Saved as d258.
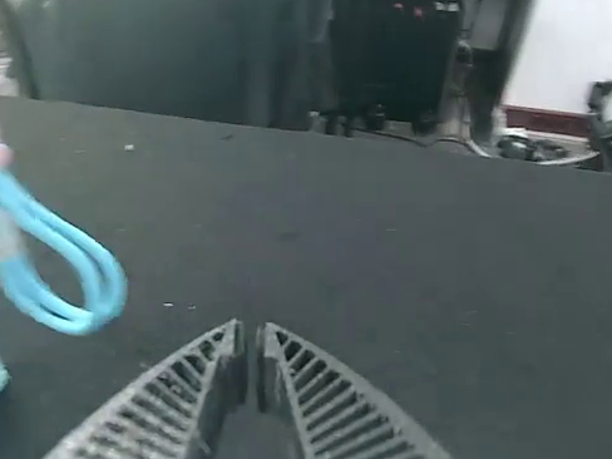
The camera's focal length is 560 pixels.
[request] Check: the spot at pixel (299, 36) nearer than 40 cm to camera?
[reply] No
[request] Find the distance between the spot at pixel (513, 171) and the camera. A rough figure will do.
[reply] Roughly 43 cm.
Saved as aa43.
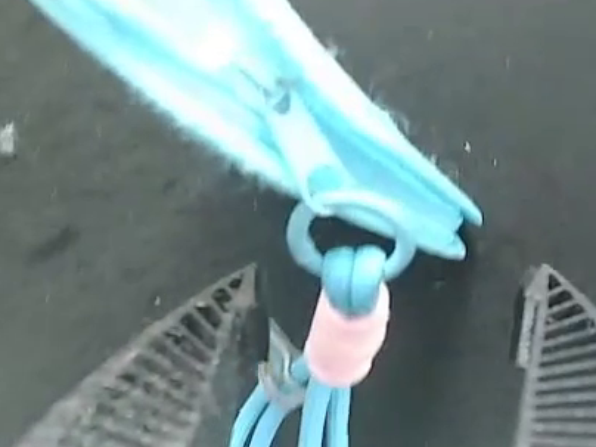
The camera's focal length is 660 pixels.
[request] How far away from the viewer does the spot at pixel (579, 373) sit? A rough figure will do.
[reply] 10 cm, roughly.
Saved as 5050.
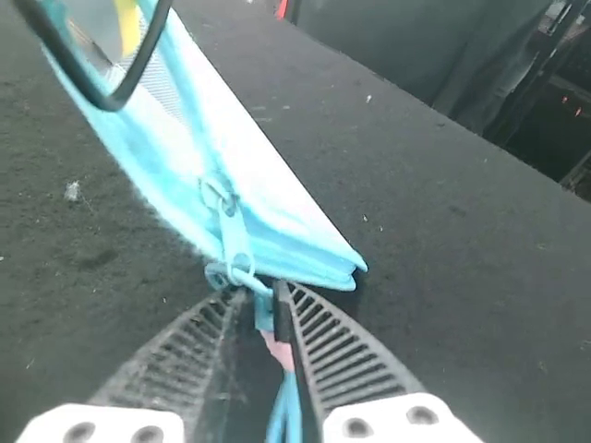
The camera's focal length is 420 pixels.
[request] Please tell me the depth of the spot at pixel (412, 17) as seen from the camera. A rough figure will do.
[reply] It's roughly 74 cm from the lens.
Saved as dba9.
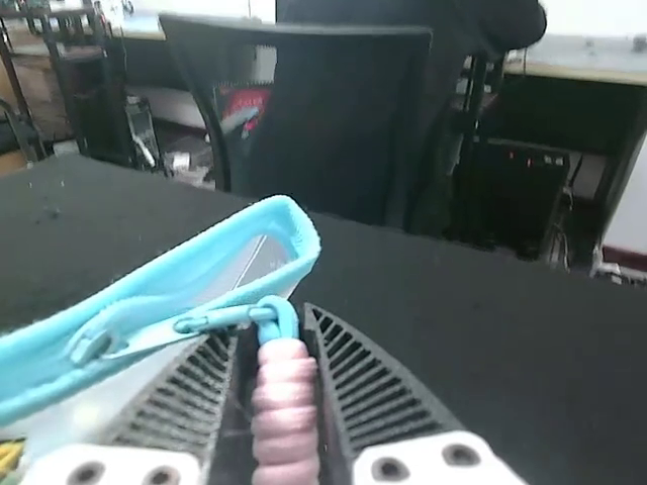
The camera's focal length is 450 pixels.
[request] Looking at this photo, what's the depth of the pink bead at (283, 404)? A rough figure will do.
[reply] I'd say 11 cm.
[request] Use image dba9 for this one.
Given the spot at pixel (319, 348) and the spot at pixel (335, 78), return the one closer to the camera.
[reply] The spot at pixel (319, 348) is closer.
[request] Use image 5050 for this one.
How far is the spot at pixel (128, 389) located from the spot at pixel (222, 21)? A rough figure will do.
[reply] Looks like 48 cm.
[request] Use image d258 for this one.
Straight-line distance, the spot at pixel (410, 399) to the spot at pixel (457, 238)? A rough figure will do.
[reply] Around 13 cm, point to point.
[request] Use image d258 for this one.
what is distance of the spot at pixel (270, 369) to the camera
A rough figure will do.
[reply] It's about 12 cm away.
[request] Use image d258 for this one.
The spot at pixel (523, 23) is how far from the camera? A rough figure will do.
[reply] Approximately 155 cm.
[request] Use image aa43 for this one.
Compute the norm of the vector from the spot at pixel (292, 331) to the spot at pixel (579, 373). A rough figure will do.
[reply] 16 cm or so.
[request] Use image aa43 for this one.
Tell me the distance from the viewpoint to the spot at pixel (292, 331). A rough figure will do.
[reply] It's 25 cm away.
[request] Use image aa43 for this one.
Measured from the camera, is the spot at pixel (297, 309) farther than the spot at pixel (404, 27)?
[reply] No
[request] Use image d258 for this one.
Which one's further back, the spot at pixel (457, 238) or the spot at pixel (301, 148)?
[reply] The spot at pixel (301, 148) is further away.
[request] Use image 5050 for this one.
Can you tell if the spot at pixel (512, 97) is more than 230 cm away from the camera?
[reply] No
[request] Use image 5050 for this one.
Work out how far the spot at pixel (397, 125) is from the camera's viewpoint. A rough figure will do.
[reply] 42 cm or so.
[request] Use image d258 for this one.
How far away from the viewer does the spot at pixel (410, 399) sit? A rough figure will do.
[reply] Maybe 30 cm.
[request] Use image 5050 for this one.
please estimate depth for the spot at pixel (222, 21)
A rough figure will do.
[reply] 48 cm.
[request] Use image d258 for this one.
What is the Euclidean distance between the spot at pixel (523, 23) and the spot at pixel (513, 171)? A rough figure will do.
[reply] Best guess: 130 cm.
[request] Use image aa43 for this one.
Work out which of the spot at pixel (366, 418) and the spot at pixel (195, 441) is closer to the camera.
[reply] It's the spot at pixel (195, 441).
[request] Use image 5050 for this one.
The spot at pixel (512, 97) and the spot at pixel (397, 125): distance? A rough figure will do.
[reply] Close to 66 cm.
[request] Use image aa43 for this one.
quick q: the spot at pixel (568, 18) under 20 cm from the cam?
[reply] No
